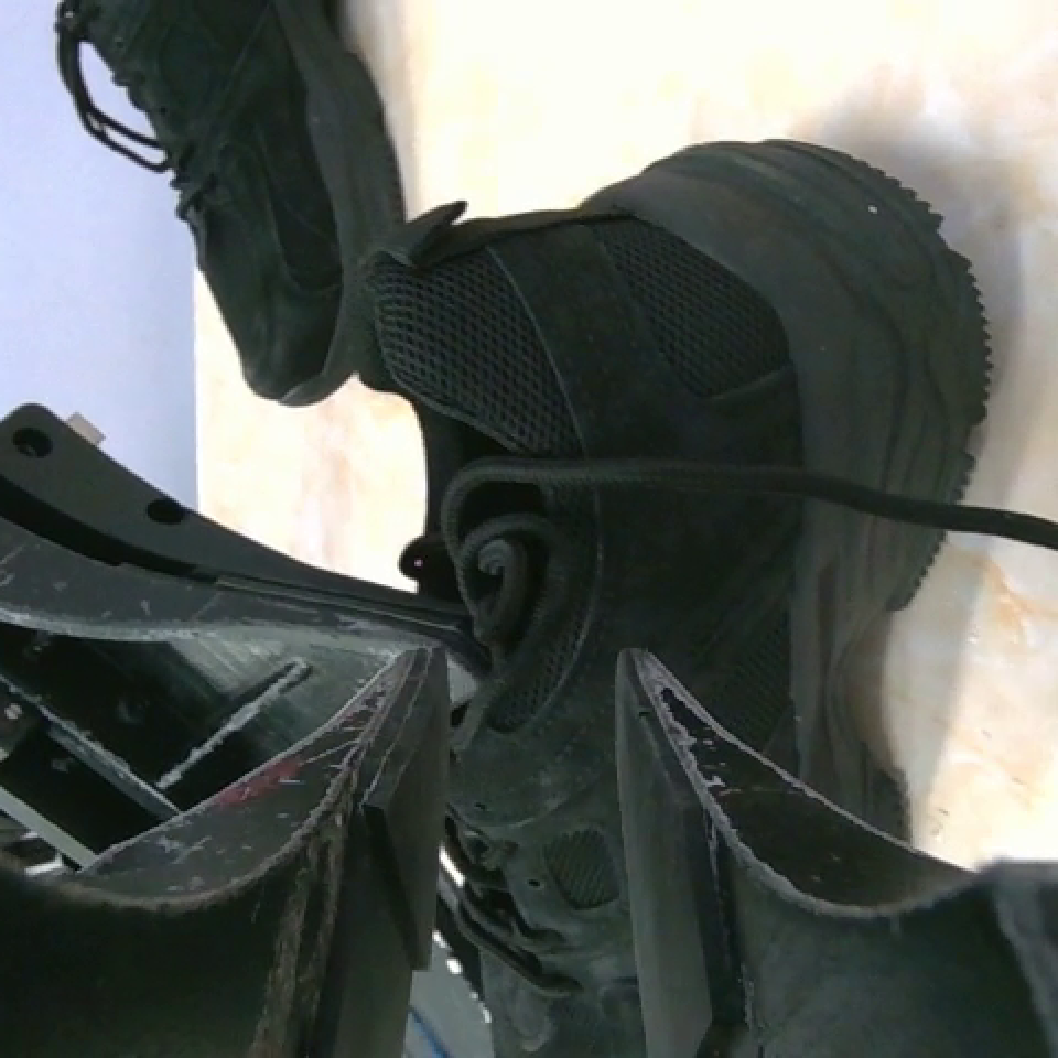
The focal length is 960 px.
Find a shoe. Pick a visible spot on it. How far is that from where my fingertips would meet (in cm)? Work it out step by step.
Where the fingertips would meet: at (525, 667), depth ≈ 14.9 cm
Shoe: at (684, 351), depth ≈ 16.5 cm
Forward = object depth - fingertip depth = 16.5 - 14.9 = 1.6 cm
Right of the fingertips ≈ 2.7 cm
Down from the fingertips ≈ -5.2 cm
Distance = √(forward² + right² + down²) = √(1.6² + 2.7² + (-5.2)²) = 6.1 cm
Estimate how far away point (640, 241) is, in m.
0.17
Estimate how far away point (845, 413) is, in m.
0.17
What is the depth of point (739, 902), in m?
0.07
